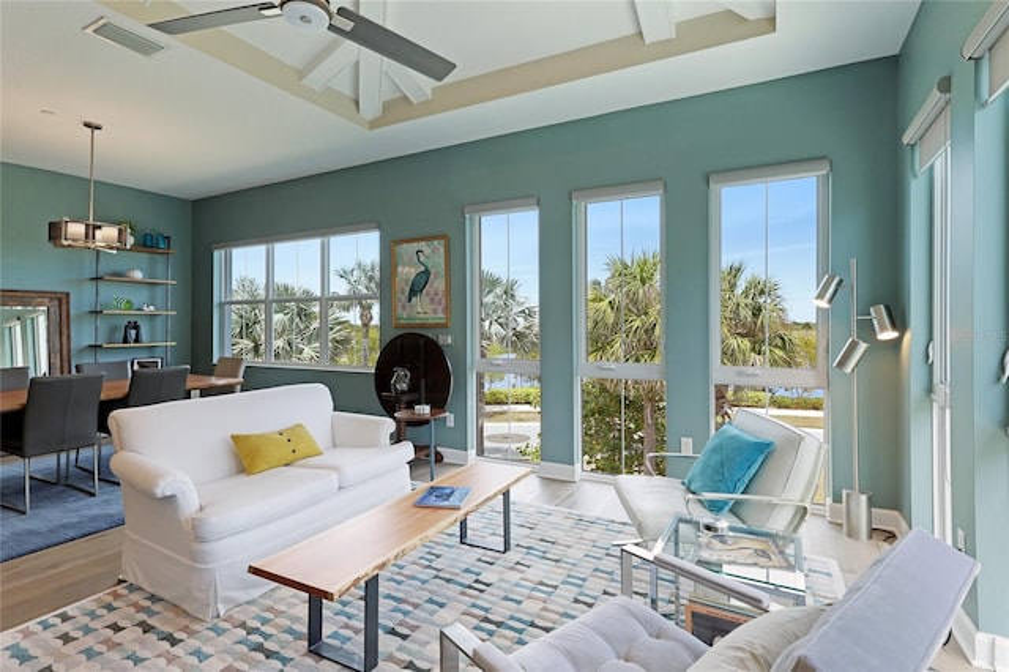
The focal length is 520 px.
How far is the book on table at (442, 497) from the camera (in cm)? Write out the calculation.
Edge pixels: (419, 495), (467, 497)
Physical span ≈ 23.6 cm
Span in pixels = √((467 − 419)² + (497 − 495)²) = 48 px
Distance = focal length × physical span ÷ span in pixels = 520 × 23.6 ÷ 48 = 255.7 cm
